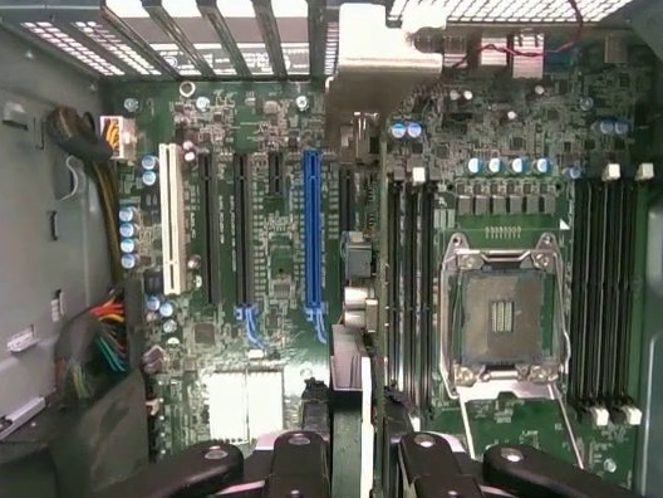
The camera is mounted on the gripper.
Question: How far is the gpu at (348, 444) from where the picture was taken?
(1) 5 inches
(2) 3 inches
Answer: (1)

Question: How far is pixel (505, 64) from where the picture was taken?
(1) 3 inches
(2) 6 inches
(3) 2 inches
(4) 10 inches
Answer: (4)

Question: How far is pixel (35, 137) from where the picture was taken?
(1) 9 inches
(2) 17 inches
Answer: (1)

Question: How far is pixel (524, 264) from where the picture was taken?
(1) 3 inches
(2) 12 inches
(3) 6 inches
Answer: (2)

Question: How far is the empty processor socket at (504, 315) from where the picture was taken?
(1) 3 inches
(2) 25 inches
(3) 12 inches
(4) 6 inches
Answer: (3)

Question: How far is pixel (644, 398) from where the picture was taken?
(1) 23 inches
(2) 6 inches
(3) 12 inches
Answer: (3)

